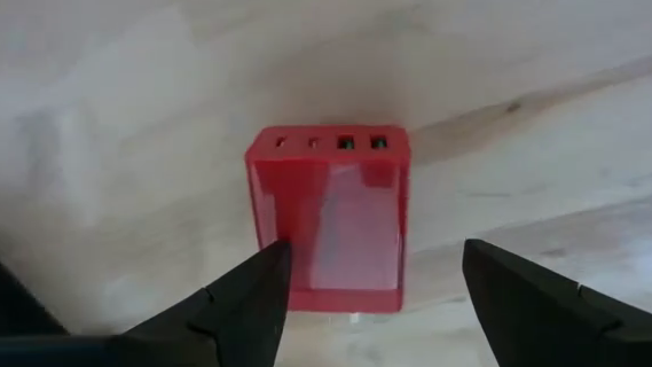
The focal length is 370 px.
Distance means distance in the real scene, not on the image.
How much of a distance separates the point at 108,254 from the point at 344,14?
13.8 centimetres

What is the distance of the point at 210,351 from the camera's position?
0.057m

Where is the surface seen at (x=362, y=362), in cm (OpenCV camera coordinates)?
(1.8, 9.0, 18.3)

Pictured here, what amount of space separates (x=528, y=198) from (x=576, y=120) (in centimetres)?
3.1

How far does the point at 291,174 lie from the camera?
10.2 cm

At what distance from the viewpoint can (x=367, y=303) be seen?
0.386 ft

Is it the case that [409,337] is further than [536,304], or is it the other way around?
[409,337]

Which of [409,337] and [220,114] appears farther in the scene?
[409,337]

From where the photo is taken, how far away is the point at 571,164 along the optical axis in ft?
0.409

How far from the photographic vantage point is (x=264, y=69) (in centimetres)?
11.9

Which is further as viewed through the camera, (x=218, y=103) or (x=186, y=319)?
(x=218, y=103)

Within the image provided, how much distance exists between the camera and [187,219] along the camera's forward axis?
5.89 inches

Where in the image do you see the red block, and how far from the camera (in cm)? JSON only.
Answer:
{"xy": [328, 216], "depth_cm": 10.6}

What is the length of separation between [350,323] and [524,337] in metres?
0.105

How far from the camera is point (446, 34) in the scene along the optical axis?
109mm

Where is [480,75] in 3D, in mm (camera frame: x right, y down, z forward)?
(48, -34, 114)

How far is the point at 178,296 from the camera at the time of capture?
6.73 inches

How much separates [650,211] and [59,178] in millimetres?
223
